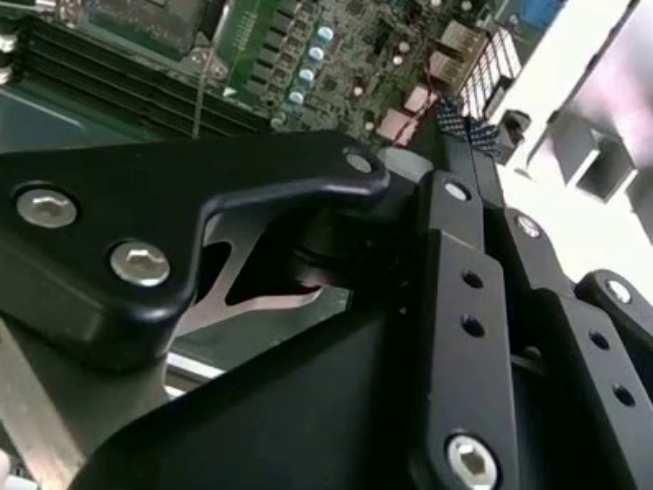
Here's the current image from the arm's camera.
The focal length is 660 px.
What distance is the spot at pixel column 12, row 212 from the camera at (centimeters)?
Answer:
The depth is 7.6 centimeters.
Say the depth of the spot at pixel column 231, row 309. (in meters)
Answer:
Roughly 0.104 meters from the viewpoint.
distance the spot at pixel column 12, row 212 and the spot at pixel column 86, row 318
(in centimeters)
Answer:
Close to 1.5 centimeters.
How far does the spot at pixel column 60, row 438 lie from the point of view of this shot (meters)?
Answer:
Somewhere near 0.071 meters.
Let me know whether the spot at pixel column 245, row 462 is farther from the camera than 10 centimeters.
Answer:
No
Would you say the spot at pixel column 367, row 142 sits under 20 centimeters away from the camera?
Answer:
No
